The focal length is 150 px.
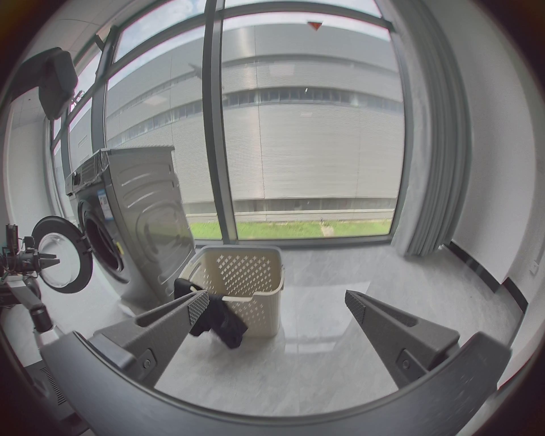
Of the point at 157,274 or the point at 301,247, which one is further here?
the point at 301,247

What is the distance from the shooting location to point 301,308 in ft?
2.240

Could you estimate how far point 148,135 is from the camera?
3.028ft

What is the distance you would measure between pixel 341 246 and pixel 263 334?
0.932 meters

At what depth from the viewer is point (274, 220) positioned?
1201mm

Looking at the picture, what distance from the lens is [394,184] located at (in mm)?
1011

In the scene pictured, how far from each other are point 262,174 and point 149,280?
937 millimetres

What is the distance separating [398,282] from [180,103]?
2000 millimetres

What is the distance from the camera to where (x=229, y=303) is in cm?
42.6

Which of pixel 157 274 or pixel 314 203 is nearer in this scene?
pixel 157 274

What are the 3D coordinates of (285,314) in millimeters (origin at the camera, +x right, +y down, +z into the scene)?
(69, 491, 657)

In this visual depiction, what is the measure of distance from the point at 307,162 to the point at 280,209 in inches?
16.32

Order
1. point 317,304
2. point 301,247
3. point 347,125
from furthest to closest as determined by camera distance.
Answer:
point 301,247 > point 347,125 > point 317,304

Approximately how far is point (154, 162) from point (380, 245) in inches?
66.83

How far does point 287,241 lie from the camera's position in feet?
4.009

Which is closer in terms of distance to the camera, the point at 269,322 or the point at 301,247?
the point at 269,322

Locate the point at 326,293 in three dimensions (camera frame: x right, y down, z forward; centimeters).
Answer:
(31.0, 43.8, 75.7)

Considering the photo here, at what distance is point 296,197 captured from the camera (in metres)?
1.114

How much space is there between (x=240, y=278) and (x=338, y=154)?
1040 mm

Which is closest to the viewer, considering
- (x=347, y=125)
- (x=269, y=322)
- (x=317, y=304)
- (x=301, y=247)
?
(x=269, y=322)

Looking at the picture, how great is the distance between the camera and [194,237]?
4.241 feet

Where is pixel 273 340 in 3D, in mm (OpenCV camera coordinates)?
(6, 545, 531)

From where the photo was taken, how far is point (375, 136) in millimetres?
879
